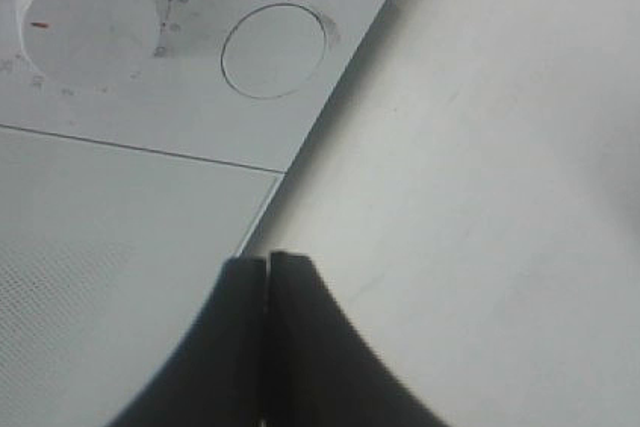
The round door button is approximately 34 millimeters in width.
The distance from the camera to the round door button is 238 millimeters.
